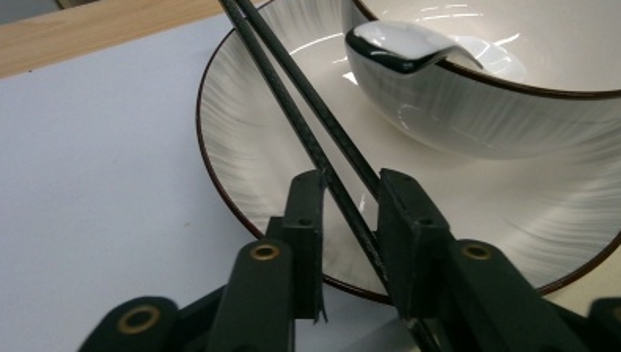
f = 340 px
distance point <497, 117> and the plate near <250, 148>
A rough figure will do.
They're about 97 mm apart.
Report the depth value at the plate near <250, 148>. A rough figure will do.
I'd estimate 150 mm.
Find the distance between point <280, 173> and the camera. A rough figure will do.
Its depth is about 148 mm.
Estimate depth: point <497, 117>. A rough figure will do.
Around 95 mm.
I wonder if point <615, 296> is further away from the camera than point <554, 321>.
yes
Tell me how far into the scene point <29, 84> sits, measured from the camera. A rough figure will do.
Around 194 mm.
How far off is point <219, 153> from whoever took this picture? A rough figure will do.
I'd say 132 mm.
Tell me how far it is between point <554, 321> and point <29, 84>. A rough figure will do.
Estimated: 254 mm.
